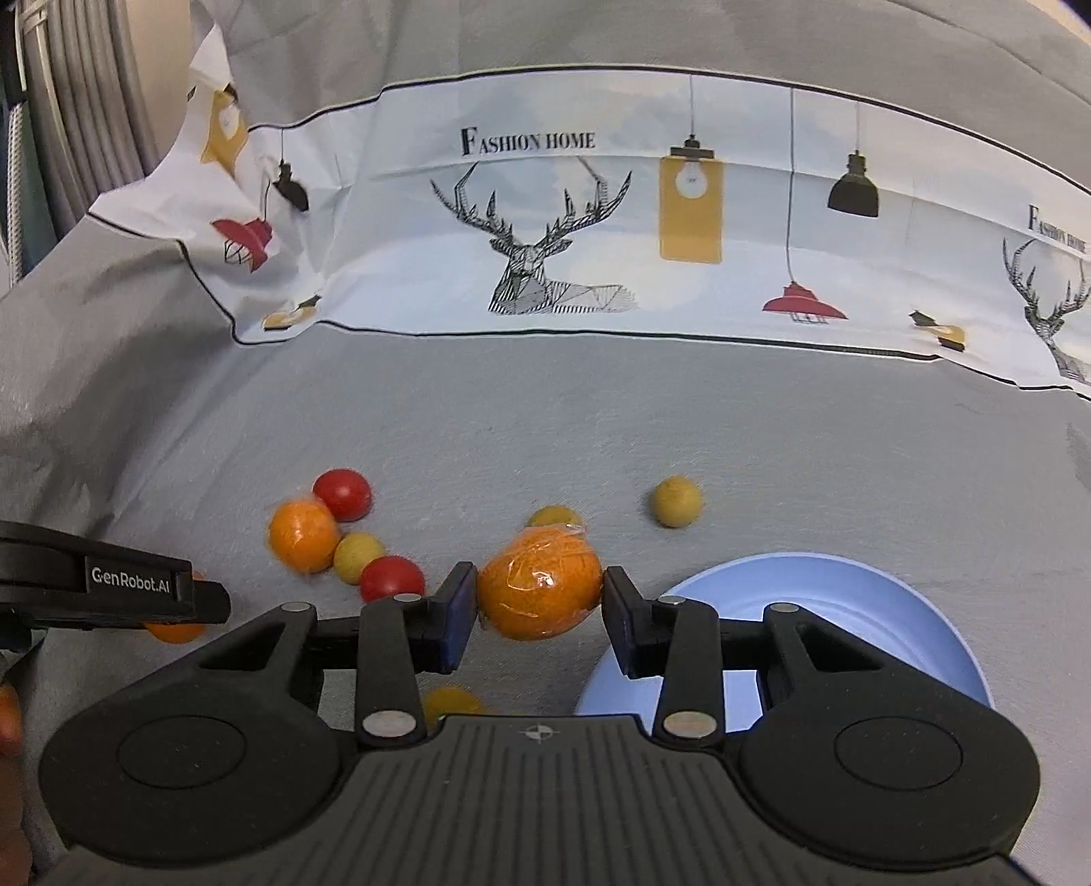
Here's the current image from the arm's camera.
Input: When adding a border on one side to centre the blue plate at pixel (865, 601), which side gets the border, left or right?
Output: Right.
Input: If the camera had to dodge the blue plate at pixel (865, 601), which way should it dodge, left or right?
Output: Left.
